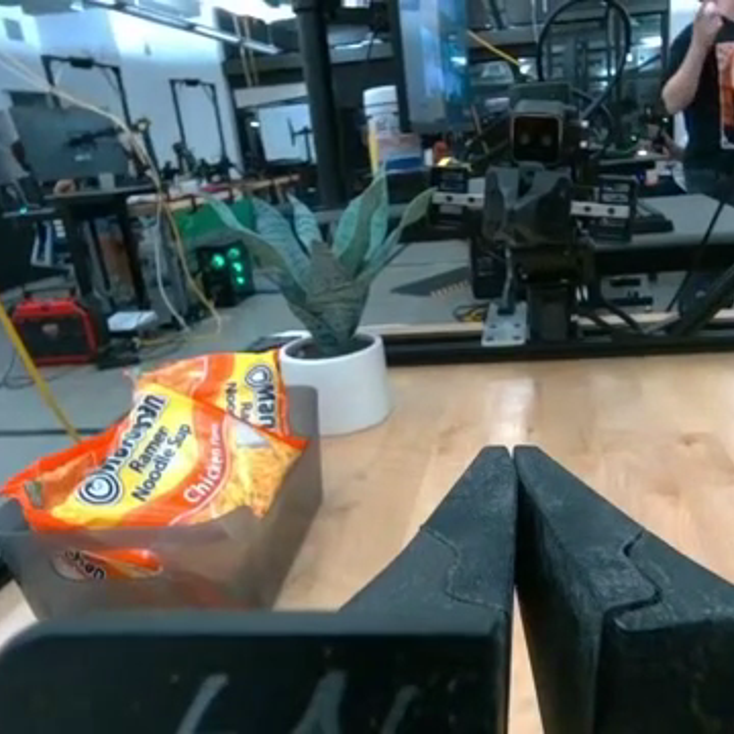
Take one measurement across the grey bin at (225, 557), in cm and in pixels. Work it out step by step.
Real size ≈ 18.8 cm
Edge pixels: (27, 599), (320, 481)
Apparent size = sqrt((320 - 27)^2 + (599 - 481)^2) = 316 px
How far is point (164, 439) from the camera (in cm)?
38.7
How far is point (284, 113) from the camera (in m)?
5.129
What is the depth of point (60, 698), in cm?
3.5
